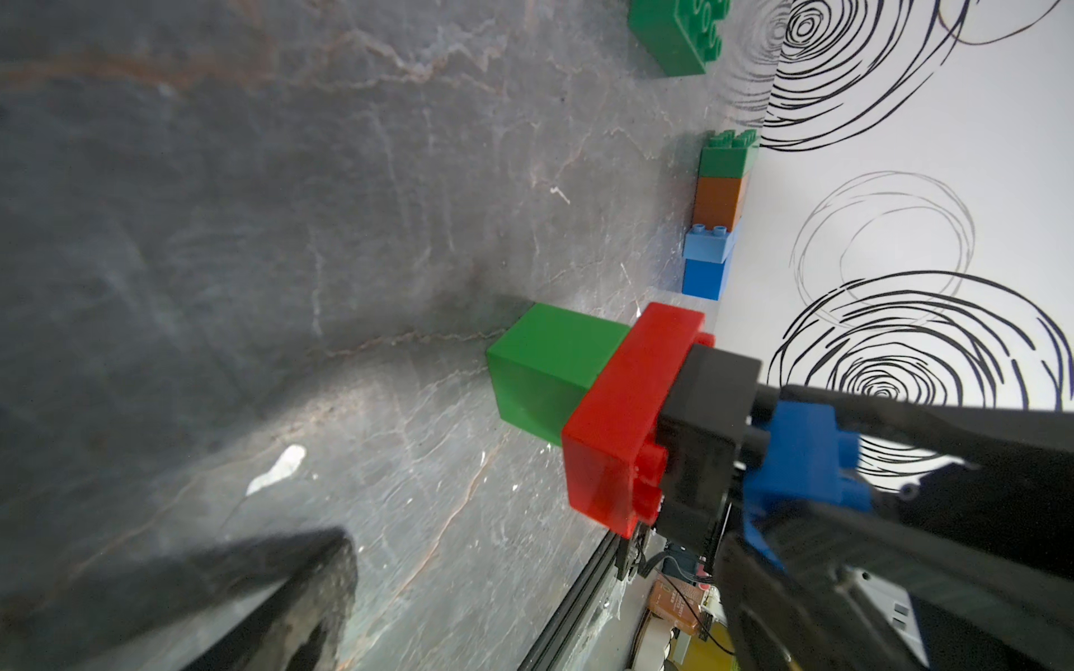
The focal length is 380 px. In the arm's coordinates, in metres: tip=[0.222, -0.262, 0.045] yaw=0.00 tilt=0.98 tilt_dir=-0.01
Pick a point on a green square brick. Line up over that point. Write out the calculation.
Green square brick: at (729, 152)
Spot straight below the gripper: (426, 481)
Gap right in the picture ≈ 0.287 m
Gap up in the picture ≈ 0.077 m
Picture right, in the arm's axes = (cos(yaw), sin(yaw)) = (cos(0.00), sin(0.00)) = (1.000, 0.000)
Picture up, in the arm's axes = (-sin(yaw), cos(yaw)) = (0.000, 1.000)
Move = gap right × picture right + gap up × picture up = 0.287 × (1.000, 0.000) + 0.077 × (0.000, 1.000) = (0.287, 0.077) m
Target = tip + move = (0.222, -0.262) + (0.287, 0.077) = (0.509, -0.185) m
Length of the move = √(0.287² + 0.077²) = 0.297 m
Lined up already (within 0.02 m)? 0.297 ≥ 0.02, so no
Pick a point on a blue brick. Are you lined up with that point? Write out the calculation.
Blue brick: at (710, 245)
Spot straight below the gripper: (426, 481)
Gap right in the picture ≈ 0.278 m
Gap up in the picture ≈ 0.013 m
Picture right, in the arm's axes = (cos(yaw), sin(yaw)) = (cos(0.00), sin(0.00)) = (1.000, 0.000)
Picture up, in the arm's axes = (-sin(yaw), cos(yaw)) = (0.000, 1.000)
Move = gap right × picture right + gap up × picture up = 0.278 × (1.000, 0.000) + 0.013 × (0.000, 1.000) = (0.278, 0.013) m
Target = tip + move = (0.222, -0.262) + (0.278, 0.013) = (0.500, -0.249) m
Length of the move = √(0.278² + 0.013²) = 0.278 m
Lined up (within 0.02 m)? 0.278 ≥ 0.02, so no
